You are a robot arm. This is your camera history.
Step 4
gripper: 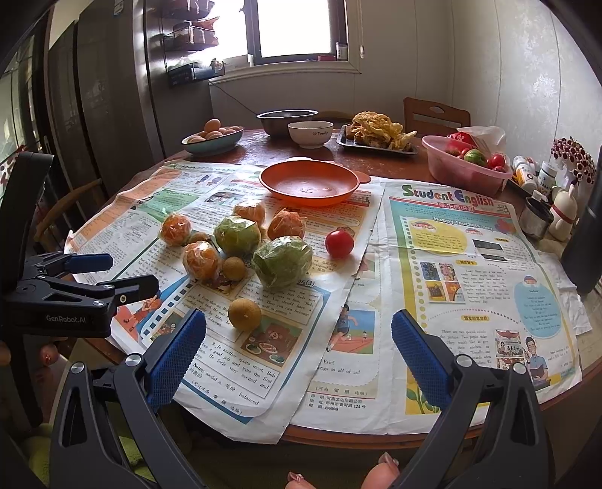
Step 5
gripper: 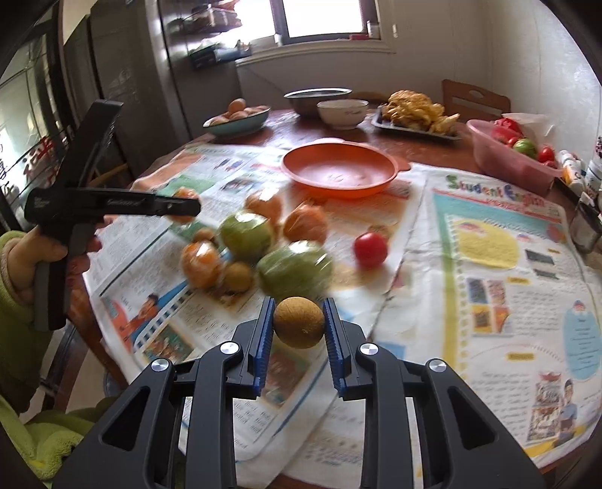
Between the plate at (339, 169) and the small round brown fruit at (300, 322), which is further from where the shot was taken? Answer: plate
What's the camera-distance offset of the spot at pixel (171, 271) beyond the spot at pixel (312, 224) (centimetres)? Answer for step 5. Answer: 2.8
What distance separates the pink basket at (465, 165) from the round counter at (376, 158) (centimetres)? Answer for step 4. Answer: 21.9
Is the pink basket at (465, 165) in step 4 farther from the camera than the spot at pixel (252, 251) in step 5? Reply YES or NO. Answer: YES.
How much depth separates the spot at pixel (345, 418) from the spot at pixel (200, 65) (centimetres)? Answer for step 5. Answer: 60.0
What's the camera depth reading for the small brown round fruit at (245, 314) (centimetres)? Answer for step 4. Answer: 16.7
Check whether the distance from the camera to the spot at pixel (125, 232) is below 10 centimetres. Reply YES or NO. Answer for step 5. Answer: NO.
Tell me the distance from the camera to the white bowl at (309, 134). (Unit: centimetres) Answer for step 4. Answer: 49.2
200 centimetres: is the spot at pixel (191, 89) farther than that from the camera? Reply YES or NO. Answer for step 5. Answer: NO.
